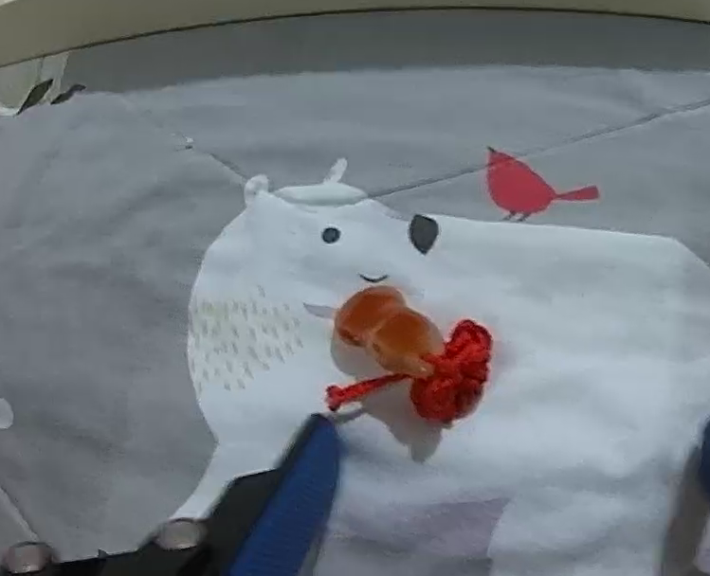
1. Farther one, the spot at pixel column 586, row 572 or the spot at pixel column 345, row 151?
the spot at pixel column 345, row 151
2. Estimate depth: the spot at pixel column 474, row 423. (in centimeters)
12.3 centimetres
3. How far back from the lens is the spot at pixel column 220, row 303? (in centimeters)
15.0 centimetres
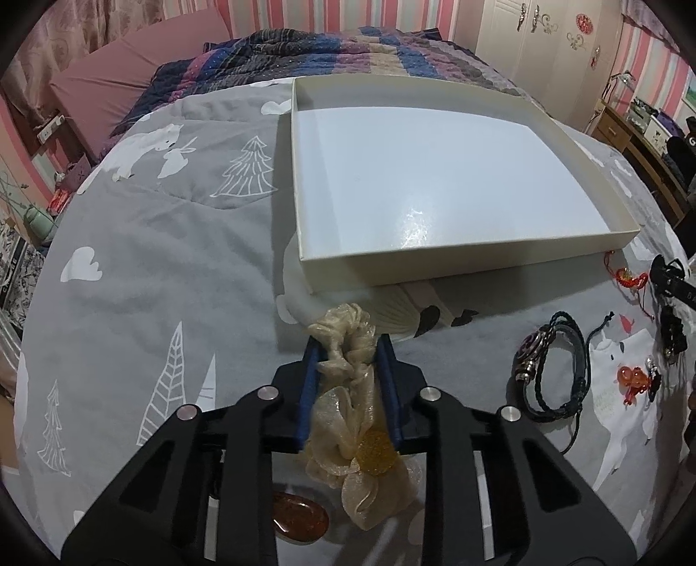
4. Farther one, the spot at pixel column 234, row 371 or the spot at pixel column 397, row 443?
the spot at pixel column 234, row 371
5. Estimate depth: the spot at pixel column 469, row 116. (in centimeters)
25.8 centimetres
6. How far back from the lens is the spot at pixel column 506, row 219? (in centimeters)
17.5 centimetres
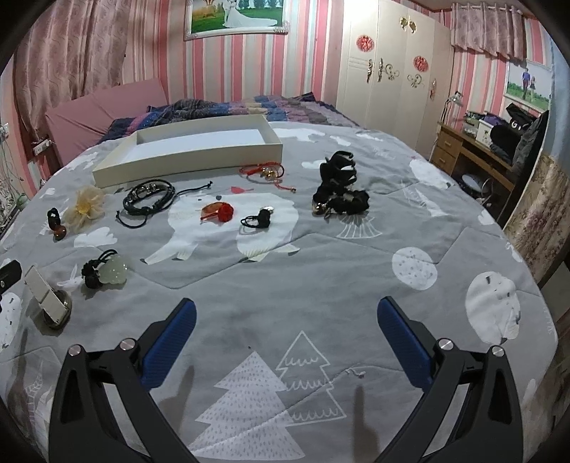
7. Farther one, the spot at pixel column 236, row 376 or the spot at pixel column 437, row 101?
the spot at pixel column 437, row 101
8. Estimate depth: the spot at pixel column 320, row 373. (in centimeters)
11.7 centimetres
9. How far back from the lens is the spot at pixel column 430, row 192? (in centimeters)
31.7 centimetres
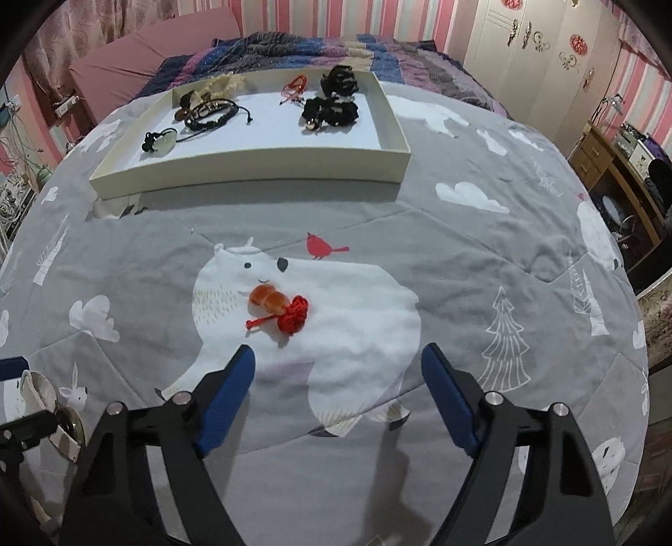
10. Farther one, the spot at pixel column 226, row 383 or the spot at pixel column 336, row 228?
the spot at pixel column 336, row 228
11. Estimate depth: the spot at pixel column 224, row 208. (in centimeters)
18.9 centimetres
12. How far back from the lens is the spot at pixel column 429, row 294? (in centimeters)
16.4 centimetres
